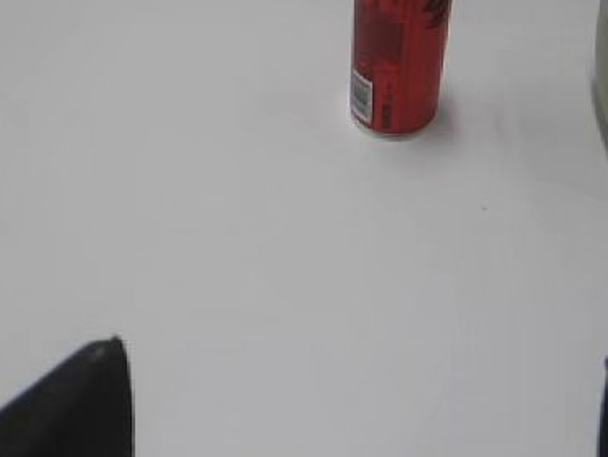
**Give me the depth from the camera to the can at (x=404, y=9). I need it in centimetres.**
43.4 cm.

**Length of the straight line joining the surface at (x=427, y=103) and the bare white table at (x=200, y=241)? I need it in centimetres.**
16.4 cm.

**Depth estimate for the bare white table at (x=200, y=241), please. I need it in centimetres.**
45.9 cm.

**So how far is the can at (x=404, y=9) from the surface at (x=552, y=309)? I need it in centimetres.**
17.9 cm.

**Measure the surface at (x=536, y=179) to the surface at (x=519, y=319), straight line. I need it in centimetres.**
10.5 cm.

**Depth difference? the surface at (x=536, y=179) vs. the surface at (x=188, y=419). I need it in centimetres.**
9.3 cm.

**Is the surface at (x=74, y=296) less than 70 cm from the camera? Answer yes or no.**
Yes.

